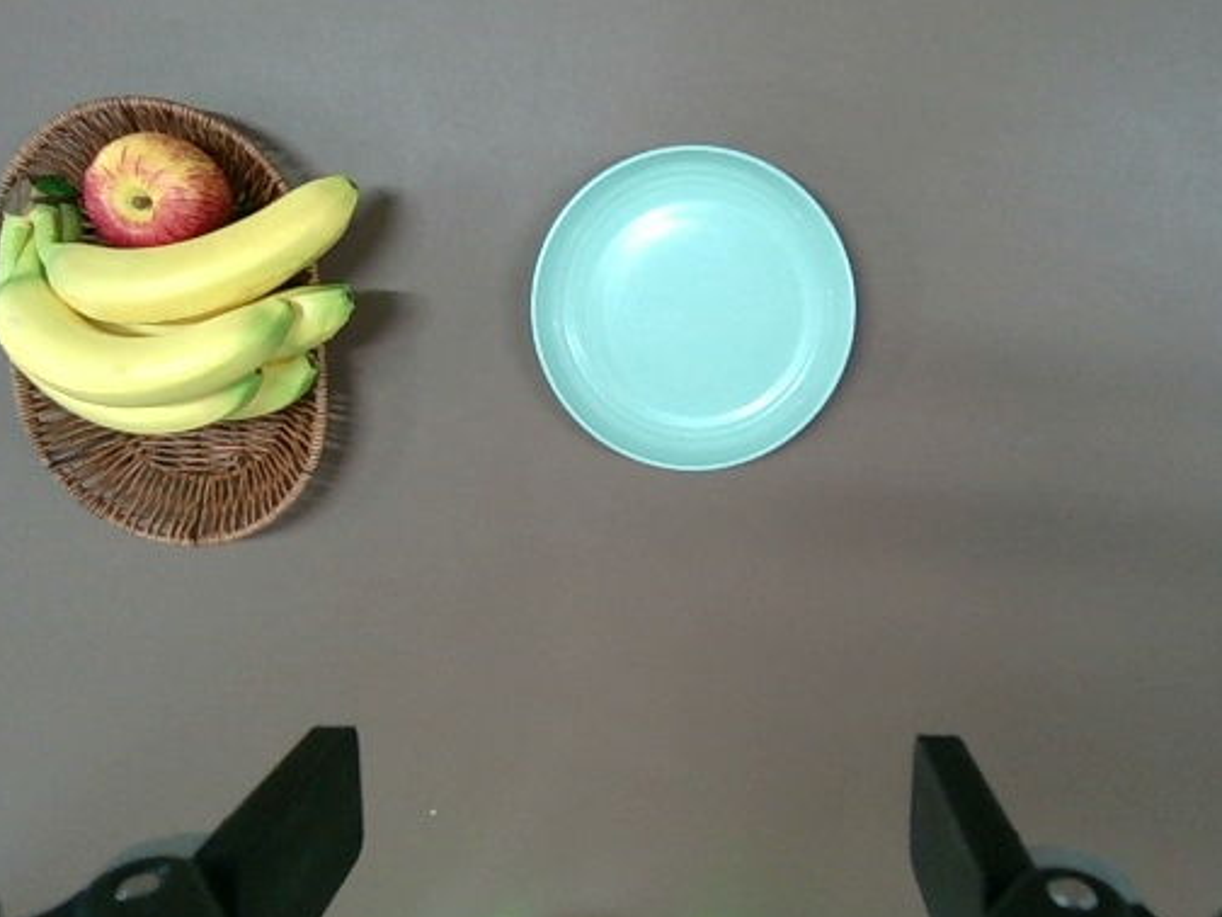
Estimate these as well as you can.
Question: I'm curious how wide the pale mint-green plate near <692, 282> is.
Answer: That'd be about 19.8 centimeters.

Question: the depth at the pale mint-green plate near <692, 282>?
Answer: Close to 59.3 centimeters.

